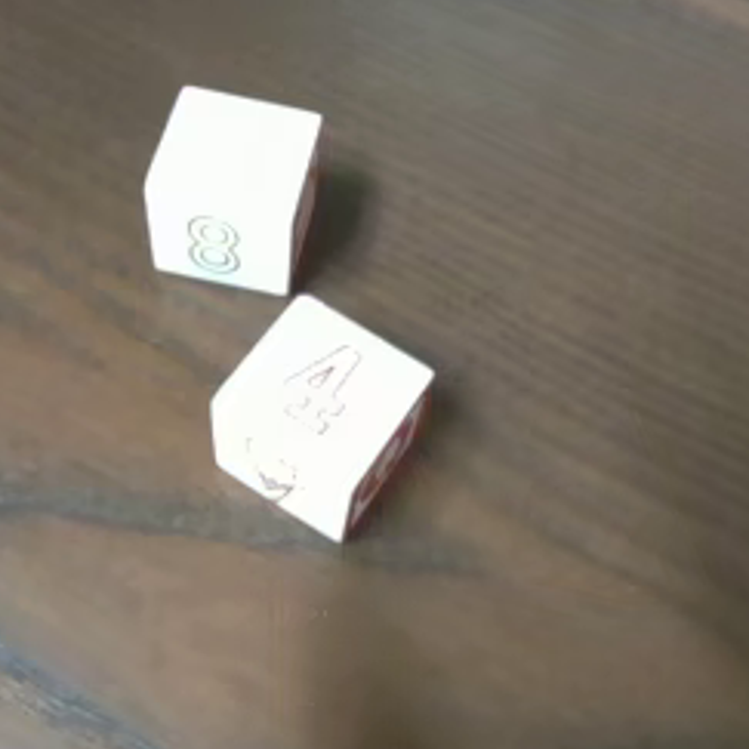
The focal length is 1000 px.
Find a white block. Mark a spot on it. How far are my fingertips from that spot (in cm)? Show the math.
Where the fingertips would meet: pixel (420, 714), depth ≈ 9.5 cm
White block: pixel (319, 408), depth ≈ 17.5 cm
Ahead = object depth − fingertip depth = 17.5 − 9.5 = 8.0 cm
Right of the fingertips ≈ -1.8 cm
Down from the fingertips ≈ -2.4 cm
Total distance = √(ahead² + right² + down²) = √(8.0² + (-1.8)² + (-2.4)²) = 8.5 cm
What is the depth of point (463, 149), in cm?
25.1
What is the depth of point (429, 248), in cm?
23.5
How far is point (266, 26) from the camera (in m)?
0.26
